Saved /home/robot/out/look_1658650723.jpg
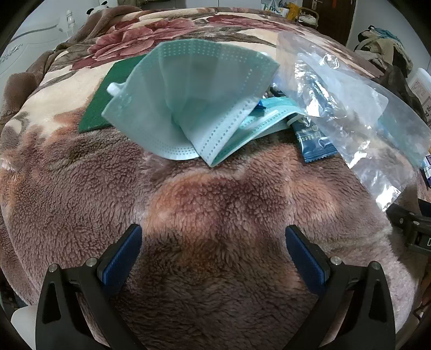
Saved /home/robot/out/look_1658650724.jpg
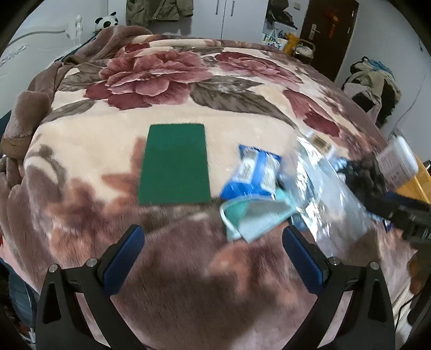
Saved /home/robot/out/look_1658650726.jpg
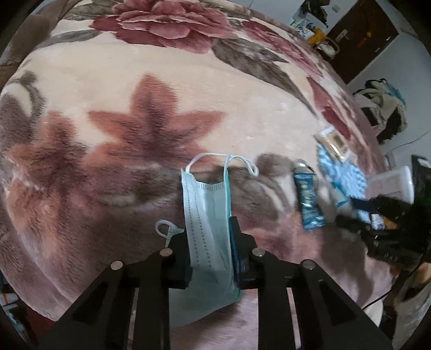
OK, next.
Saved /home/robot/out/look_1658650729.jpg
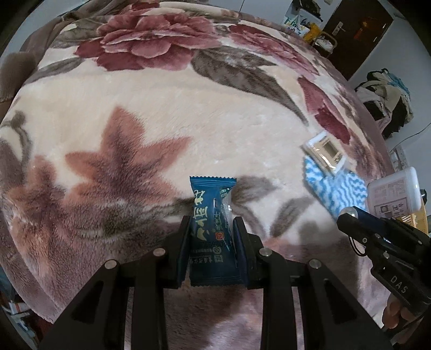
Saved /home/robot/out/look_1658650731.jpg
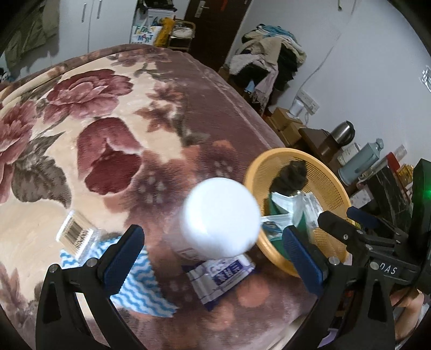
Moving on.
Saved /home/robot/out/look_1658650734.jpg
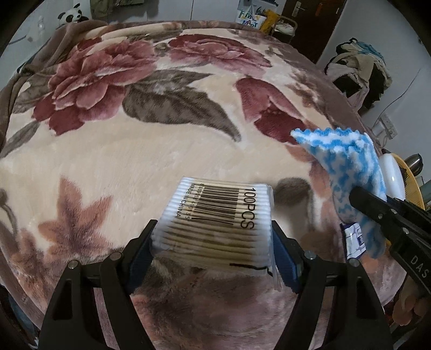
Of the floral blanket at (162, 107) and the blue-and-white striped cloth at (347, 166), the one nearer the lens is the blue-and-white striped cloth.
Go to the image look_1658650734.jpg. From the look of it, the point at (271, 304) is 0.169 meters from the camera.
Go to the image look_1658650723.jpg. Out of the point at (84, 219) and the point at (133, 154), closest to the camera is the point at (84, 219).
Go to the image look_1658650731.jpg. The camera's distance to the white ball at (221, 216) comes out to 0.181 meters.
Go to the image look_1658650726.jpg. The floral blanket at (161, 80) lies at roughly 0.188 meters from the camera.
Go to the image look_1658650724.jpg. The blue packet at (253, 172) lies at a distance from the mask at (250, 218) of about 0.059 meters.
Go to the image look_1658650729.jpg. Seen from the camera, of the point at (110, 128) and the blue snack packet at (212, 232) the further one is the point at (110, 128).
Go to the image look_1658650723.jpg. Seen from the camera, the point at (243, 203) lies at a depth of 0.104 meters.
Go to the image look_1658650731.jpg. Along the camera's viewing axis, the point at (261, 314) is 0.227 meters out.
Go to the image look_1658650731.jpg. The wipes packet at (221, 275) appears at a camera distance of 0.255 meters.
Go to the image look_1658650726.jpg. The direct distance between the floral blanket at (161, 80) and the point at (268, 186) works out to 0.196 meters.
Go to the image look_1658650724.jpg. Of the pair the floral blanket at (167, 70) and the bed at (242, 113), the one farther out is the floral blanket.
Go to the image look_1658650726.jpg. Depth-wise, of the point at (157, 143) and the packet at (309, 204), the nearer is the point at (157, 143).
